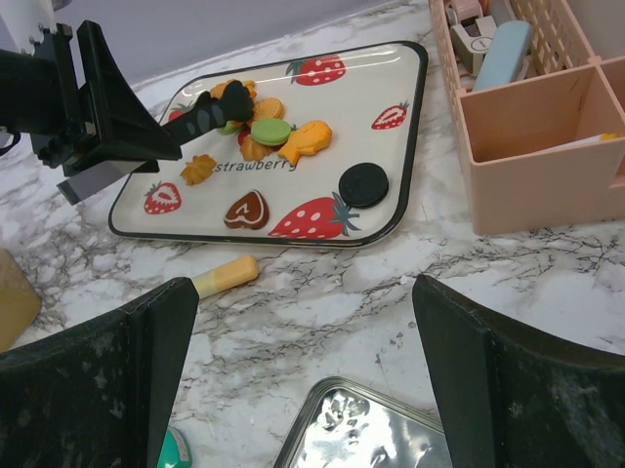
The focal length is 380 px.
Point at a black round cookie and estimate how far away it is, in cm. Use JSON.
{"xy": [363, 184], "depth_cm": 34.6}
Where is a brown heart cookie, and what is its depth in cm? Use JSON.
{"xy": [248, 214], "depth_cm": 38.1}
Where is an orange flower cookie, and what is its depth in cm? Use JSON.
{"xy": [198, 170], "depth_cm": 44.8}
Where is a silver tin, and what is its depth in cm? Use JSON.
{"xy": [348, 426], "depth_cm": 26.3}
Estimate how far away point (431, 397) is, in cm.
25.5
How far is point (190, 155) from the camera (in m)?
0.482
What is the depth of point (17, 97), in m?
0.260
